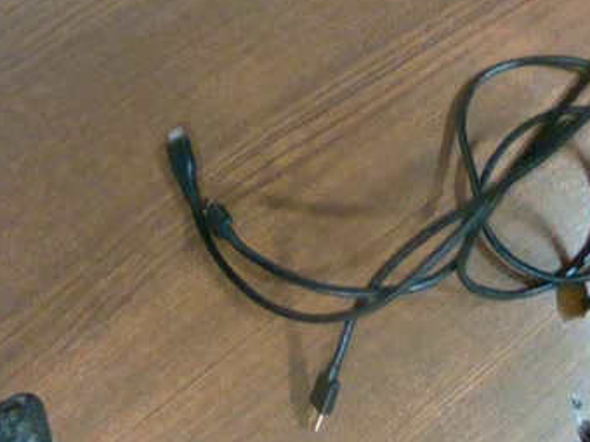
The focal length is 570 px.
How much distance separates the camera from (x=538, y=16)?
1.297 feet

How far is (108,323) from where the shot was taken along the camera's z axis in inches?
13.35

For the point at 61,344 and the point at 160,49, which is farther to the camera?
the point at 160,49

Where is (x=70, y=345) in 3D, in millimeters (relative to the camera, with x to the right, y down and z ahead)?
(-130, 73, 336)

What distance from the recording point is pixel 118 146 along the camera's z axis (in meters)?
0.369

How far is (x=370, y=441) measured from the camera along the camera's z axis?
12.60 inches

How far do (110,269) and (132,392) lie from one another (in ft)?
0.244

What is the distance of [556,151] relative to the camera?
0.367 metres

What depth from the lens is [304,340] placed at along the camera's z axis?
1.101ft

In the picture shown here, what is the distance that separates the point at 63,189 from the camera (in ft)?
1.186

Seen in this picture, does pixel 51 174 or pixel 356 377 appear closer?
pixel 356 377

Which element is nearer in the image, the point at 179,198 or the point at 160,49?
the point at 179,198

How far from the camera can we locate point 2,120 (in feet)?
1.228

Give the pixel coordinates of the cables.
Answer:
(420, 252)

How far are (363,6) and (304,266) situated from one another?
19.1cm

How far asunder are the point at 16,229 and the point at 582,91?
38.3cm

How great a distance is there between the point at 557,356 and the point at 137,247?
0.265m

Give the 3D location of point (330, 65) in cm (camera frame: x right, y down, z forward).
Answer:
(2.5, -10.6, 38.5)
